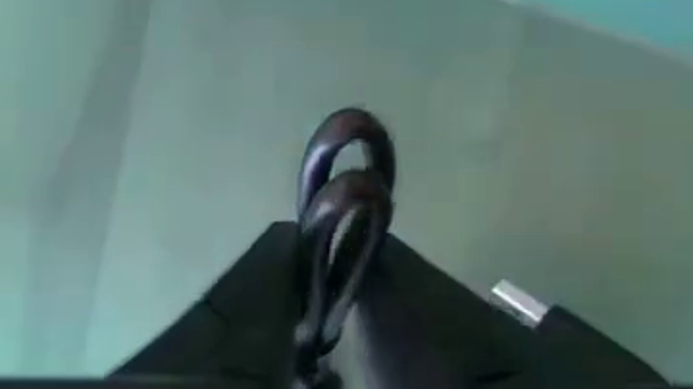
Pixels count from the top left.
Operator: In order to align with the light teal bin at (x=601, y=29), should the arm translate left or right?
Robot: right
Operator: Please estimate how far the light teal bin at (x=601, y=29) lies ahead of the gripper tips along its pointing axis. I need it in metres.
Robot: approx. 0.040 meters
Operator: Up or down, in the image from the gripper's camera, to point the fingers at the light teal bin at (x=601, y=29)?
Robot: up
